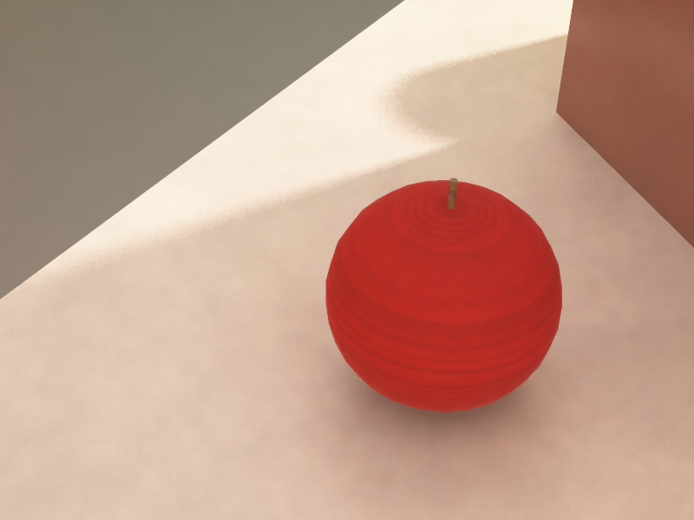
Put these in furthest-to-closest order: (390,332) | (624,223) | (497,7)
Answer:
(497,7) → (624,223) → (390,332)

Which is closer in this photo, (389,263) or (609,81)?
(389,263)

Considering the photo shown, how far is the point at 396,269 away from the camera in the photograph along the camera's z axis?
348mm

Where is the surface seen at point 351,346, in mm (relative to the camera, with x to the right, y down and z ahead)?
(2, 28, 363)

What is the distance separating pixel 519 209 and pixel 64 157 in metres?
1.857

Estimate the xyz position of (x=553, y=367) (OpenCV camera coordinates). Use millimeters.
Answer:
(74, 39, 407)

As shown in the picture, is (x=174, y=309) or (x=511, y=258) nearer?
(x=511, y=258)

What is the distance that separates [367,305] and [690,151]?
17.6cm

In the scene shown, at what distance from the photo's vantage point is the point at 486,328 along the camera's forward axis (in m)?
0.344

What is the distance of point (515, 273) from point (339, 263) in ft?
0.187

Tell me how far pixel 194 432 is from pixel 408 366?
0.259ft

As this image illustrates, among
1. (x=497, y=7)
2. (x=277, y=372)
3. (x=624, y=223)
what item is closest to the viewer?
(x=277, y=372)

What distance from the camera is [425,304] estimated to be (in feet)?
1.124

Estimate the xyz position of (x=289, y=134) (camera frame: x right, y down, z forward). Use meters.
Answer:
(-0.027, -0.058, 0.528)

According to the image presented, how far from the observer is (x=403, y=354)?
34.9 cm

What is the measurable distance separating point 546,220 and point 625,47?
81 millimetres

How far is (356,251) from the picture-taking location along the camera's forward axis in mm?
360

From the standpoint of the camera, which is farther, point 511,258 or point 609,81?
point 609,81

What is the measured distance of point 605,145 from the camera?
0.513m

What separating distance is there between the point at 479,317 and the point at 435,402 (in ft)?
0.115

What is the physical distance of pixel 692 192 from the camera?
458mm

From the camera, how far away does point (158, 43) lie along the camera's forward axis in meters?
2.488

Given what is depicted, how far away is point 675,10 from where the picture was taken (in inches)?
17.47
